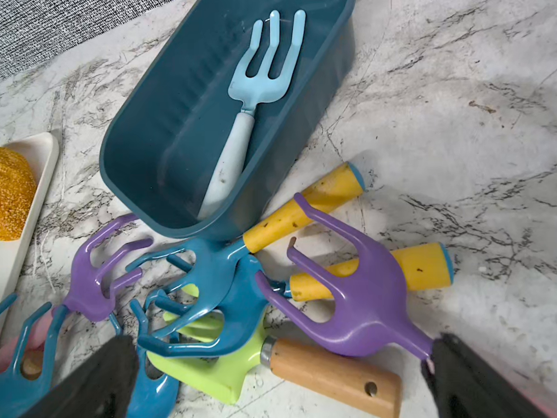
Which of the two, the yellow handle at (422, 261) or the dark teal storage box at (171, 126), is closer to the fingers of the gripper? Nearer: the yellow handle
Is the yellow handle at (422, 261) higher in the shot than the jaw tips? Yes
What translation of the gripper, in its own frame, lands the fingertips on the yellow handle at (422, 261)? Right 3.3 inches; down 1.5 inches; forward 3.4 inches
